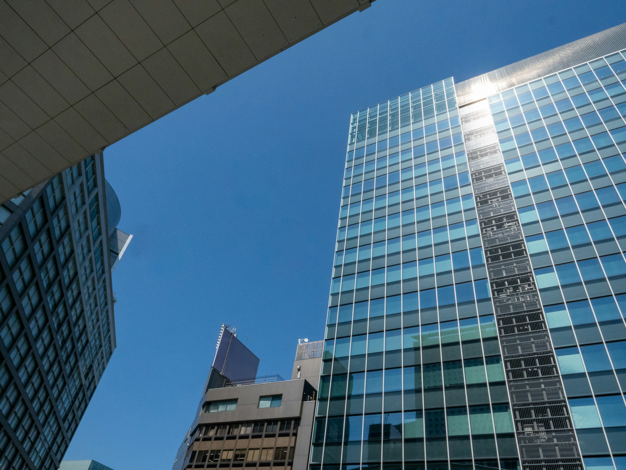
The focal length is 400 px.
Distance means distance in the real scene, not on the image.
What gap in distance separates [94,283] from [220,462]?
1153 inches

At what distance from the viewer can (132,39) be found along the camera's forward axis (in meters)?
6.37

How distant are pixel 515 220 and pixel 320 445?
25.3 m

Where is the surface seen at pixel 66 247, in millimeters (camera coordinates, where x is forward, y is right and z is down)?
(40938, -25067, 1267)

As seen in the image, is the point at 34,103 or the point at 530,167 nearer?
the point at 34,103

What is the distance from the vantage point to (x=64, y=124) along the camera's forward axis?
23.9 feet

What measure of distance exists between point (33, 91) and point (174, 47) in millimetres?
2550

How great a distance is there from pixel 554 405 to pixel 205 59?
28239mm

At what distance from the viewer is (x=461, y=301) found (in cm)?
3288

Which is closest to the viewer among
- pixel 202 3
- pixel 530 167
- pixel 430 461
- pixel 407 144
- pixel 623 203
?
pixel 202 3

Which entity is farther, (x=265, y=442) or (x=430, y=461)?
(x=265, y=442)

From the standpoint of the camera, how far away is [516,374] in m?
27.3

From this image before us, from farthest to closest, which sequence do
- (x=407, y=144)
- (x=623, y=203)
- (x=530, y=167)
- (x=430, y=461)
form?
(x=407, y=144)
(x=530, y=167)
(x=623, y=203)
(x=430, y=461)

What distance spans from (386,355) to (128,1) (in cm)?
3068

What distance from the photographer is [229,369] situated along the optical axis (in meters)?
58.0

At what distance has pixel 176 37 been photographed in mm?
6430

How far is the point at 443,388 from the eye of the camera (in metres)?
28.5

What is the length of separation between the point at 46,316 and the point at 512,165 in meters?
50.8

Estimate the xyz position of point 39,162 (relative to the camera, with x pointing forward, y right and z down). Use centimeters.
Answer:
(779, -530, -139)

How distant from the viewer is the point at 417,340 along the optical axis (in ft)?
105

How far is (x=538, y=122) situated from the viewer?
44188mm

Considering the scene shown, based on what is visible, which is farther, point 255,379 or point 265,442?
point 255,379

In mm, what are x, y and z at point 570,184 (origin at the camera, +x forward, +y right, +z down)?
(36250, 23194, -4568)
